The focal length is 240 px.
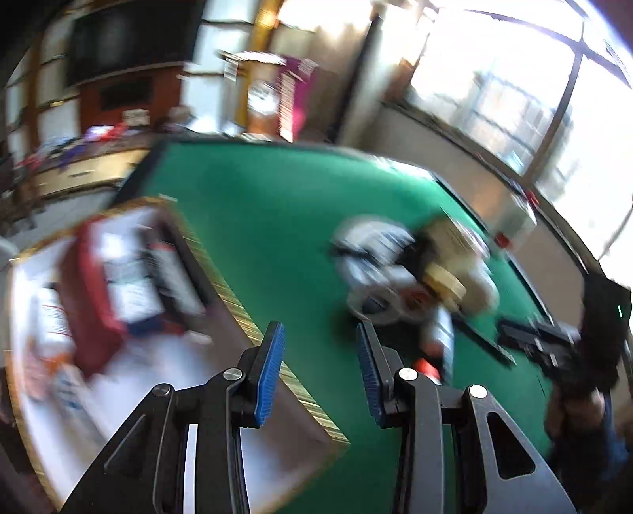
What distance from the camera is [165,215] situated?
22.8 centimetres

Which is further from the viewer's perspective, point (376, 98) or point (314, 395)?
point (376, 98)

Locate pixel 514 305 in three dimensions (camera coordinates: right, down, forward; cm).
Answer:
(40.2, 7.5, 37.1)

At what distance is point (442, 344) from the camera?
0.225m

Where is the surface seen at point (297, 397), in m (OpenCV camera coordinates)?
(-0.014, 0.087, 0.147)

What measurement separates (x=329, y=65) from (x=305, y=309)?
2.094 meters

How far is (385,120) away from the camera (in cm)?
167.5

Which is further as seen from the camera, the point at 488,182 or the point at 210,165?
the point at 488,182

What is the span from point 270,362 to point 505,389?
0.341 meters

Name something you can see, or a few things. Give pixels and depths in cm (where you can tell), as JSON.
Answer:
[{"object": "red packet", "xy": [87, 300]}, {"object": "white bottle", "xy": [52, 320]}, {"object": "gold-rimmed white box", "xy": [221, 356], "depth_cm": 18.1}, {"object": "green table", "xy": [276, 221], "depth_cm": 32.9}]

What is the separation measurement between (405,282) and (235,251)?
204mm

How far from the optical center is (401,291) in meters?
0.272

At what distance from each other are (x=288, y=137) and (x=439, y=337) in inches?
43.16

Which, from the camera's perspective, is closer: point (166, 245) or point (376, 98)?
point (166, 245)

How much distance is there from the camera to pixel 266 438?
5.85 inches

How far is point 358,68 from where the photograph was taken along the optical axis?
4.306 feet

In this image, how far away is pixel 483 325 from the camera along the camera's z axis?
1.000 feet

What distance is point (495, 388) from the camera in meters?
0.230
